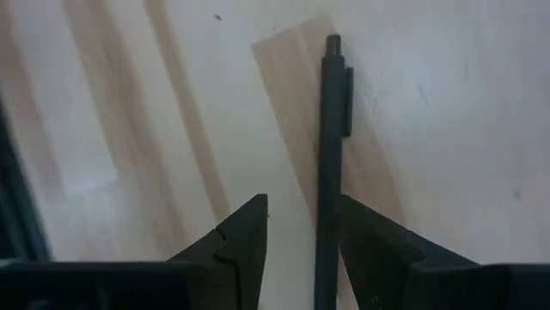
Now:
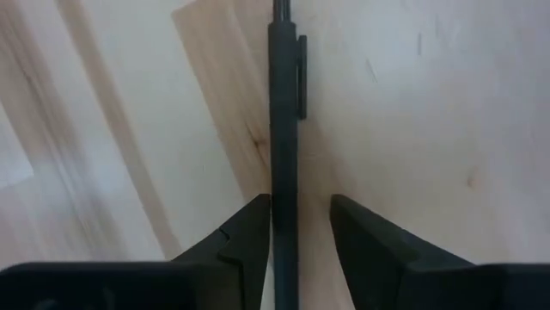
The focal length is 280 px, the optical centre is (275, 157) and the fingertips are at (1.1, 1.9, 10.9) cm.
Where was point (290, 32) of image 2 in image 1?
[339, 64]
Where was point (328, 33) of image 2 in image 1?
[382, 66]
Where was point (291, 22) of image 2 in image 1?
[341, 57]
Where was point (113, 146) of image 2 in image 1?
[190, 157]
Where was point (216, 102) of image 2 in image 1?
[285, 119]
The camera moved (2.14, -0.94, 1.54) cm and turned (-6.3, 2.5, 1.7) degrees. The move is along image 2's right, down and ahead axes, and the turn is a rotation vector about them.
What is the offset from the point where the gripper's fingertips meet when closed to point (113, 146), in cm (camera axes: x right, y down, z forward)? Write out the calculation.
Same point in image 1: (190, 157)
Lens distortion: small
With the camera's turn undone = (190, 157) rotated by (6.3, -2.5, -1.7) degrees = (176, 129)
Shift in x = 176 − 113 = 63 px
Pixels from centre = 176 − 275 = -99 px
Depth = (focal length × move right − pixels from centre × move ahead) ÷ shift = (280 × 2.14 − (-99) × 1.54) ÷ 63 = (599.2 − (-152.46)) ÷ 63 = 751.66 ÷ 63 = 11.9 cm
Right of the camera = (x − centre x) × depth ÷ focal length = (113 − 275) × 11.9 ÷ 280 = -6.9 cm
Down from the camera = (y − centre y) × depth ÷ focal length = (146 − 157) × 11.9 ÷ 280 = -0.5 cm
From the fingertips = (right, down, depth) − fingertips = (-6.9, -0.5, 11.9) − (1.1, 1.9, 10.9) = (-8.0, -2.4, 1.0) cm
If I closed now, would that point be between the fingertips? no
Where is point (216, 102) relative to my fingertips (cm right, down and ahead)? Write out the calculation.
Same point in image 1: (285, 119)
Lens distortion: small
With the camera's turn undone = (285, 119) rotated by (6.3, -2.5, -1.7) degrees = (271, 87)
Shift in x = 271 − 216 = 55 px
Pixels from centre = 271 − 275 = -4 px
Depth = (focal length × move right − pixels from centre × move ahead) ÷ shift = (280 × 2.14 − (-4) × 1.54) ÷ 55 = (599.2 − (-6.16)) ÷ 55 = 605.36 ÷ 55 = 11.0 cm
Right of the camera = (x − centre x) × depth ÷ focal length = (216 − 275) × 11.0 ÷ 280 = -2.3 cm
Down from the camera = (y − centre y) × depth ÷ focal length = (102 − 157) × 11.0 ÷ 280 = -2.2 cm
From the fingertips = (right, down, depth) − fingertips = (-2.3, -2.2, 11.0) − (1.1, 1.9, 10.9) = (-3.4, -4.1, 0.1) cm
If I closed now, would that point be between the fingertips? no
